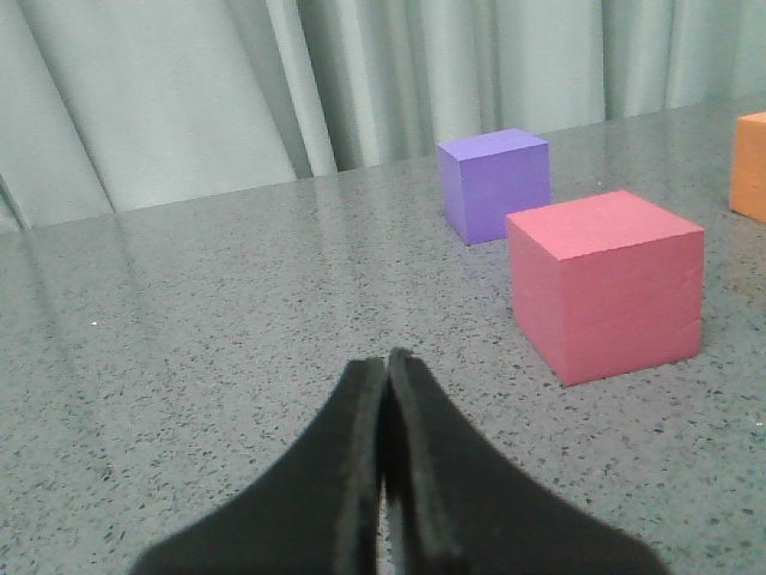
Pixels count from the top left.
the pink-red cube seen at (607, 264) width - 0.09 metres
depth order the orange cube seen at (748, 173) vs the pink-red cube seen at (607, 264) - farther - the orange cube
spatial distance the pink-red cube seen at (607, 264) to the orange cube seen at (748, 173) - 0.20 metres
